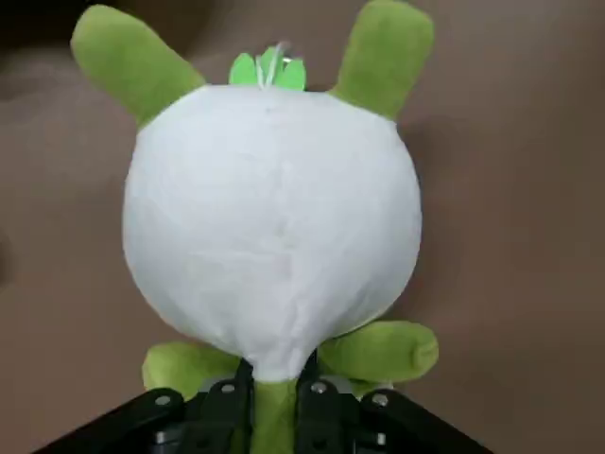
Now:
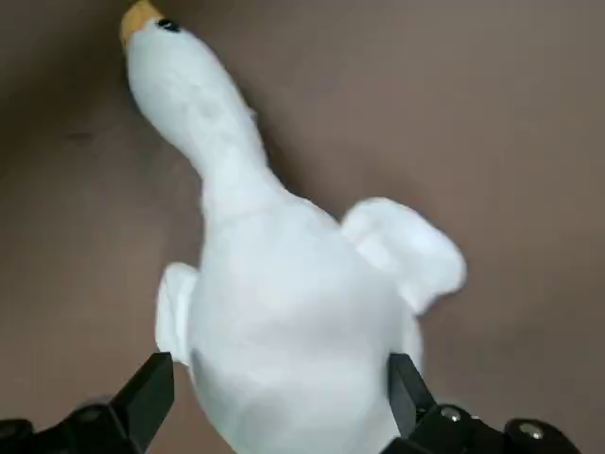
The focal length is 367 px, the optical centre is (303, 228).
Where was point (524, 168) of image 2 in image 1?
[86, 187]
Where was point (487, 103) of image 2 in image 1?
[65, 112]
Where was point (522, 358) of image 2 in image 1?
[40, 379]
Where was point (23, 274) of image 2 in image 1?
out of view
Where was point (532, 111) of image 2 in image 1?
[108, 133]
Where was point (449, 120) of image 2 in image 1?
[23, 118]
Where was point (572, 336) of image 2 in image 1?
[96, 368]
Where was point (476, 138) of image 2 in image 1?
[47, 144]
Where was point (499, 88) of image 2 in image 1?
[81, 101]
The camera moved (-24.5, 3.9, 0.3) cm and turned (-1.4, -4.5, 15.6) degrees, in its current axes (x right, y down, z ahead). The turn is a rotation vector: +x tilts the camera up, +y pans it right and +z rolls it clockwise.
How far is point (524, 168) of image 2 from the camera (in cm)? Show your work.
Same point in image 1: (86, 187)
Lens distortion: small
With the camera's turn undone = (86, 187) rotated by (1.4, 4.5, -15.6) degrees = (119, 234)
Parallax in x = 119 − 524 = -405 px
Pixels from centre = 119 − 303 = -184 px
Depth = (focal length × move right − pixels from centre × move ahead) / parallax = (367 × (-24.5) − (-184) × 0.3) / (-405) = (-8991.5 − (-55.2)) / (-405) = -8936.3 / (-405) = 22.1 cm
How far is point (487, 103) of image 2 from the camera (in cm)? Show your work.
Same point in image 1: (65, 112)
Lens distortion: small
With the camera's turn undone = (65, 112) rotated by (1.4, 4.5, -15.6) degrees = (80, 170)
Parallax in x = 80 − 487 = -407 px
Pixels from centre = 80 − 303 = -223 px
Depth = (focal length × move right − pixels from centre × move ahead) / parallax = (367 × (-24.5) − (-223) × 0.3) / (-407) = (-8991.5 − (-66.9)) / (-407) = -8924.6 / (-407) = 21.9 cm
